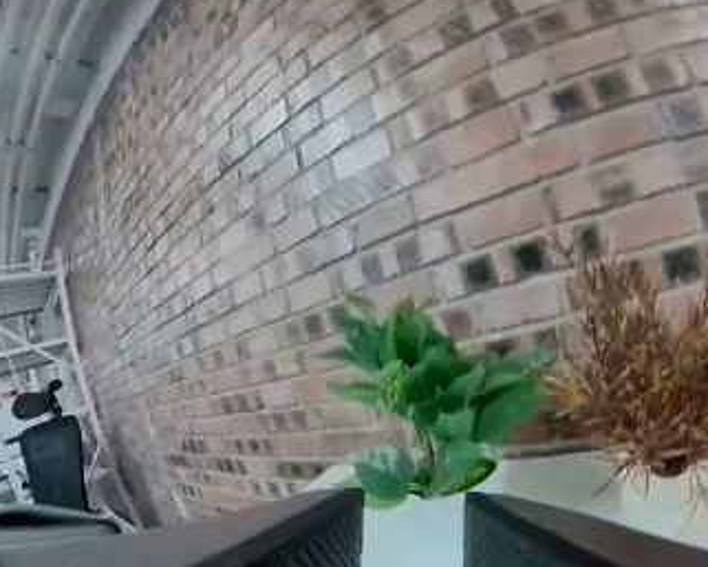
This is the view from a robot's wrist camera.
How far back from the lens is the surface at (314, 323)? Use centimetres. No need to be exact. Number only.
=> 63
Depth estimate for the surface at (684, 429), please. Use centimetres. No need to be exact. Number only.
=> 16
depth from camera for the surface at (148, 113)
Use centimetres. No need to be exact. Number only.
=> 103
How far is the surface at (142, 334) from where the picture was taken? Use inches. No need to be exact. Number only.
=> 45
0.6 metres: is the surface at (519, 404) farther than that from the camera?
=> No.
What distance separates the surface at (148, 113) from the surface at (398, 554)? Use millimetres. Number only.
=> 1356
